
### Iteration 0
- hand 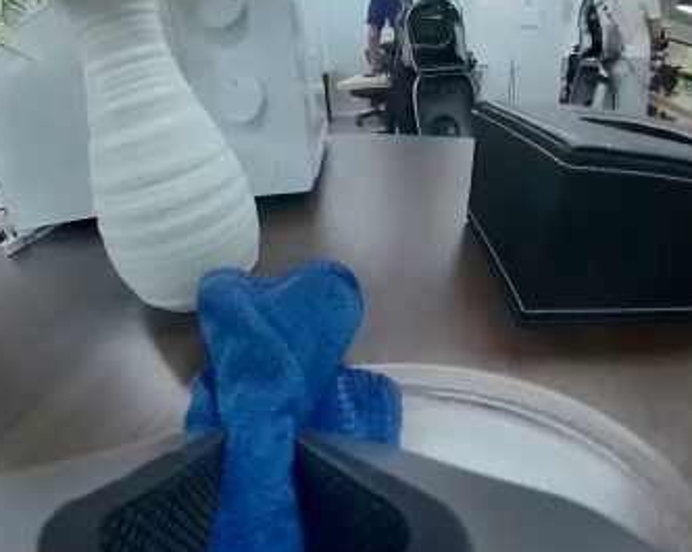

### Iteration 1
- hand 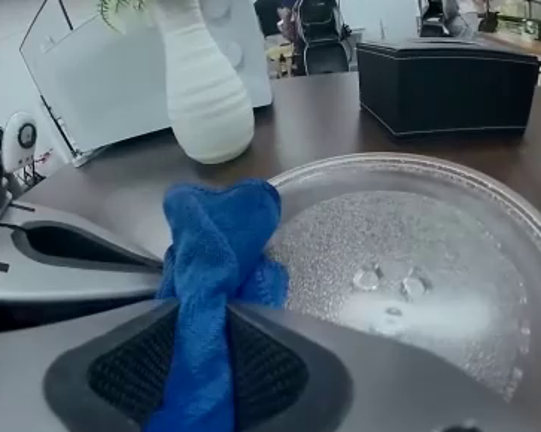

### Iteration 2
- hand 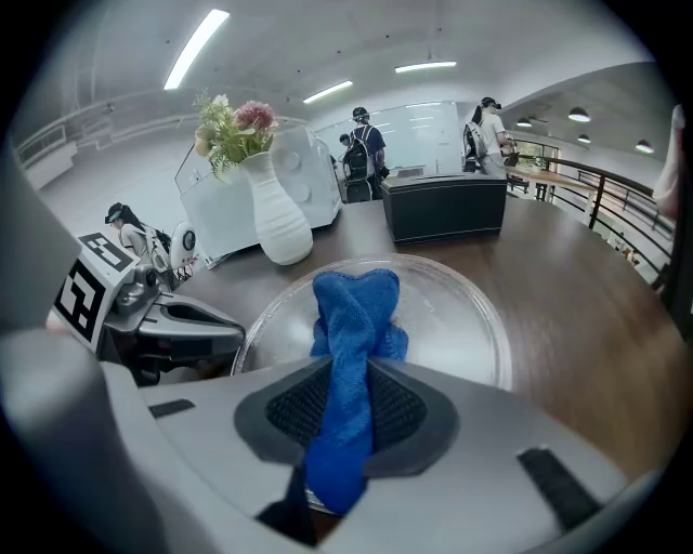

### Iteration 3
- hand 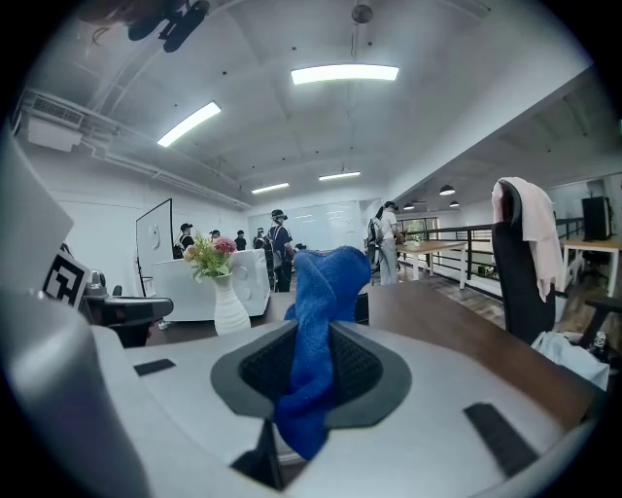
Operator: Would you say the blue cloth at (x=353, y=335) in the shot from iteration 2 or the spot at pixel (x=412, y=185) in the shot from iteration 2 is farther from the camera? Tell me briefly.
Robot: The spot at pixel (x=412, y=185) in the shot from iteration 2 is farther.
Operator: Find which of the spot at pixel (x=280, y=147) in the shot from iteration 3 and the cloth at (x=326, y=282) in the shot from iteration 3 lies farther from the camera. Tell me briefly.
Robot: The spot at pixel (x=280, y=147) in the shot from iteration 3 is further.
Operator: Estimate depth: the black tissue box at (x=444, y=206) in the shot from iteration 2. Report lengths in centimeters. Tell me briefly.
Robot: 22.0 centimeters.
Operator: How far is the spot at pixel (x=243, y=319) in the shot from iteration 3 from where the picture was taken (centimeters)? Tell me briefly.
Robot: 36.6 centimeters, roughly.
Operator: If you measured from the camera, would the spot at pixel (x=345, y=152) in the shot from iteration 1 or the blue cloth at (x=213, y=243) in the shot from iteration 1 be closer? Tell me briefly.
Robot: the blue cloth at (x=213, y=243) in the shot from iteration 1
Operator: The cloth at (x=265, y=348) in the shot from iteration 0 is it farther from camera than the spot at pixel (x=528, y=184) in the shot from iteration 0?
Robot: no
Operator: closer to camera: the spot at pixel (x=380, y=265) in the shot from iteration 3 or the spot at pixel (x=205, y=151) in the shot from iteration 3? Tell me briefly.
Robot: The nearer one is the spot at pixel (x=380, y=265) in the shot from iteration 3.
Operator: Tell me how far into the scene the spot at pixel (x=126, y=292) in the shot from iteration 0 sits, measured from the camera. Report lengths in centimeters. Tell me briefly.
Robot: It's 20.9 centimeters away.
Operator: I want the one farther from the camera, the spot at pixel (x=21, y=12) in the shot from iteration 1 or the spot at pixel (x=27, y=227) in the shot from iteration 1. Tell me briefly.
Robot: It would be the spot at pixel (x=21, y=12) in the shot from iteration 1.
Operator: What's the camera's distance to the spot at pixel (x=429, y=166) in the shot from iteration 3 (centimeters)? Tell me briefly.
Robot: 242.6 centimeters from the camera.
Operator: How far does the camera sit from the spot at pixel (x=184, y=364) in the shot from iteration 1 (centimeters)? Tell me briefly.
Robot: 9.2 centimeters, roughly.
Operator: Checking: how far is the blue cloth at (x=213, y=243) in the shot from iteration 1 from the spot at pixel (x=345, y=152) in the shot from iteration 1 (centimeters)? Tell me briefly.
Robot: My estimate is 19.0 centimeters.
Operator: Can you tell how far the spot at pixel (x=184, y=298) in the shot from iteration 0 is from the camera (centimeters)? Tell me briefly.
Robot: Maybe 17.0 centimeters.
